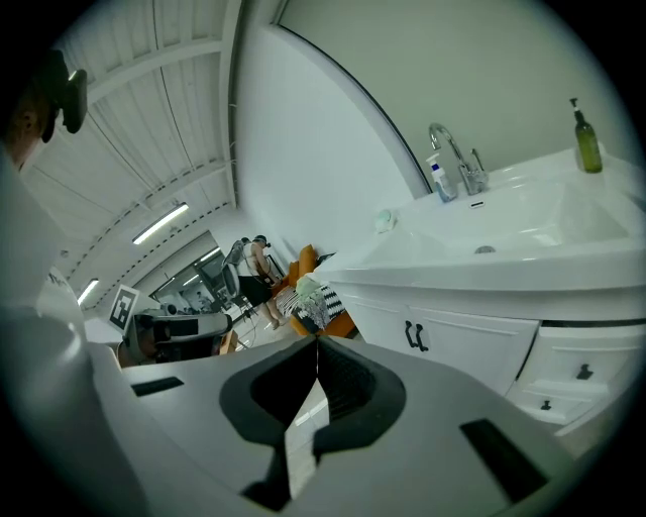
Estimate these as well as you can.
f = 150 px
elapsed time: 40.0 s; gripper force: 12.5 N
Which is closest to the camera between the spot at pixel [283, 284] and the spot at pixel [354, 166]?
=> spot at pixel [354, 166]
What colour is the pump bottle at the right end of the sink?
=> The pump bottle is green.
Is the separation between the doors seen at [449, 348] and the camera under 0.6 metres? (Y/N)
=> Y
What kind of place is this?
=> It is an indoor room with a white sink vanity and a white beamed ceiling.
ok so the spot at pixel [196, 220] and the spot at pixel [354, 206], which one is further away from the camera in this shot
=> spot at pixel [196, 220]
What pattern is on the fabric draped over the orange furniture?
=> black and white zigzag stripes
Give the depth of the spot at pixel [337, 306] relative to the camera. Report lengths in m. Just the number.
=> 1.00
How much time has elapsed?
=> 40.0 s
